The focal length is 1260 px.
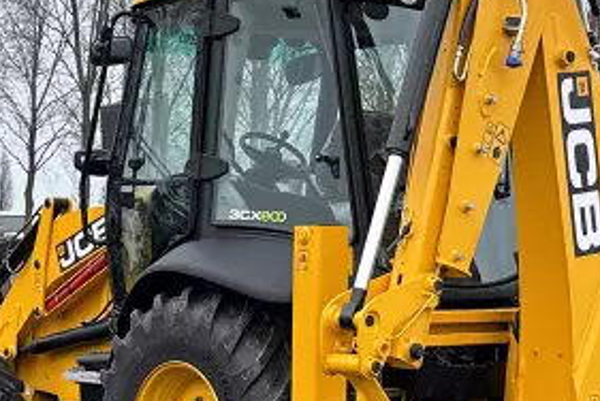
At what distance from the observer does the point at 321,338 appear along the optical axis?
4.53m

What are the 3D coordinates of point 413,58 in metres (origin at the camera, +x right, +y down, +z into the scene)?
(0.41, -0.52, 4.66)

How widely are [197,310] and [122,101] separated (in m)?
1.39

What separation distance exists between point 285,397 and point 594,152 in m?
1.54

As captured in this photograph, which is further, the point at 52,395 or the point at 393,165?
the point at 52,395

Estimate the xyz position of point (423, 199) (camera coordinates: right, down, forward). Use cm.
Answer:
(44, 0, 451)

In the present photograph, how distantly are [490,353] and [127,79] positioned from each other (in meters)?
2.12

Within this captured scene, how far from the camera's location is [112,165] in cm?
595

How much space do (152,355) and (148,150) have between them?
108 centimetres

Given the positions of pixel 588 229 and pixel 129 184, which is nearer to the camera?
pixel 588 229

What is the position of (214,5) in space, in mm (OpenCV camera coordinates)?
(-371, -848, 5435)

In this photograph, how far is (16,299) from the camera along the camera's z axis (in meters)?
6.73

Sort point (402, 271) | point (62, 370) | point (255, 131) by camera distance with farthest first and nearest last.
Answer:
point (62, 370)
point (255, 131)
point (402, 271)

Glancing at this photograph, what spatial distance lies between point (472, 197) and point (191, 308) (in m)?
1.25

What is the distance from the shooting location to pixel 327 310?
450 cm

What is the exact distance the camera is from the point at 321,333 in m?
4.53

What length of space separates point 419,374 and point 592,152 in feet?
3.60

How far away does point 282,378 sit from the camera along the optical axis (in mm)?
4787

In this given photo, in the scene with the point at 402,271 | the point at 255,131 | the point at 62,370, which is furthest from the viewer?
the point at 62,370

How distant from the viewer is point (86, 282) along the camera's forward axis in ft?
21.1

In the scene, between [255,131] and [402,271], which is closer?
[402,271]

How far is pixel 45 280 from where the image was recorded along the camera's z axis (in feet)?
21.7

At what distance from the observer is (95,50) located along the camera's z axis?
5.92 meters
